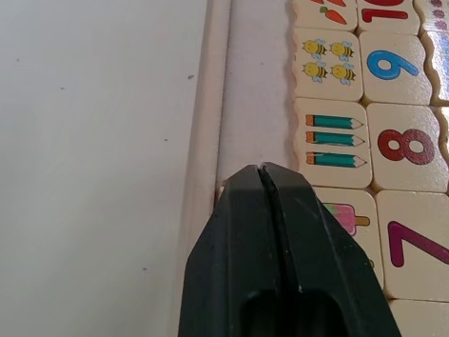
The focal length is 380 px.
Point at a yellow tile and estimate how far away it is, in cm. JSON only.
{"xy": [395, 78], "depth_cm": 15.2}
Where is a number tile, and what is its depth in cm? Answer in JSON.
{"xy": [441, 333], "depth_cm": 11.2}
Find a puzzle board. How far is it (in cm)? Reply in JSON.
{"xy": [249, 49], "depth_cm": 15.9}
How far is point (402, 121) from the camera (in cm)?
14.3
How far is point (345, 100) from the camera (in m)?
0.147
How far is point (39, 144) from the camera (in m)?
0.138
